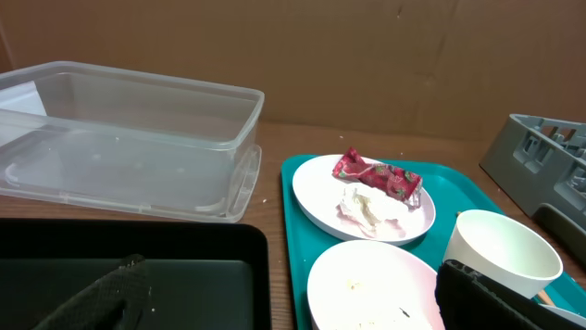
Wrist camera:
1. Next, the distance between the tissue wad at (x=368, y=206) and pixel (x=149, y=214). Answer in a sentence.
The straight-line distance between the tissue wad at (x=368, y=206) and pixel (x=149, y=214) is 24.8 cm.
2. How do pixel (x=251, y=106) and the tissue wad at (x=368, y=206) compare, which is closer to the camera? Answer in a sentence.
Between the tissue wad at (x=368, y=206) and pixel (x=251, y=106), the nearer to the camera turns out to be the tissue wad at (x=368, y=206).
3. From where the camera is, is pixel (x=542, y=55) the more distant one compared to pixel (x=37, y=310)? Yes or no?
Yes.
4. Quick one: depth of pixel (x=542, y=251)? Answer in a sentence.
Along the camera's viewing axis, pixel (x=542, y=251) is 24.2 cm out.
